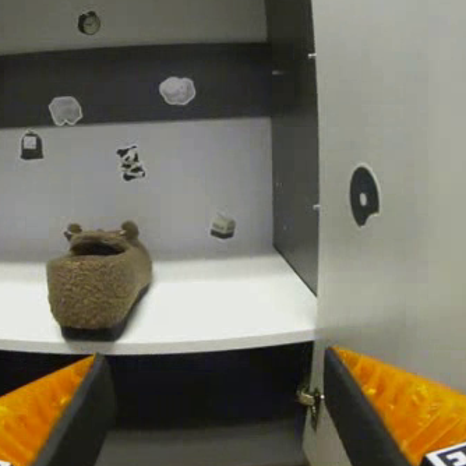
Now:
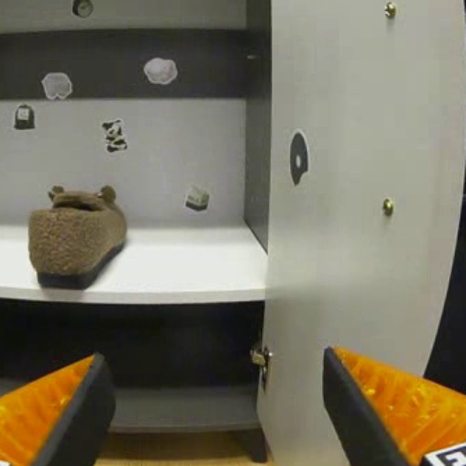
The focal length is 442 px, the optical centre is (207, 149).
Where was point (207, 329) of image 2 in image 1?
[246, 368]
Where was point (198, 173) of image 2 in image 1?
[223, 199]
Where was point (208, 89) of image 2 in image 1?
[229, 109]
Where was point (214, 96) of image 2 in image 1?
[236, 116]
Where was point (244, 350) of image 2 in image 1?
[289, 390]
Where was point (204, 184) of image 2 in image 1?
[229, 211]
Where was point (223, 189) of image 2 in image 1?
[250, 214]
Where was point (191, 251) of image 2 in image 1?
[223, 286]
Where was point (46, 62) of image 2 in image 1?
[52, 84]
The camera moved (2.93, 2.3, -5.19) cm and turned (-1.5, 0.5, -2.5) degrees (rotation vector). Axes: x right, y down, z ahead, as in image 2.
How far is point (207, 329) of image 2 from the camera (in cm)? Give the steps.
Same point in image 1: (246, 368)
Lens distortion: too large to triangulate
Depth ~ 63.5 cm
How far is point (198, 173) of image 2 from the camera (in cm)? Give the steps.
Same point in image 1: (223, 199)
Lens distortion: too large to triangulate
Depth ~ 69.9 cm
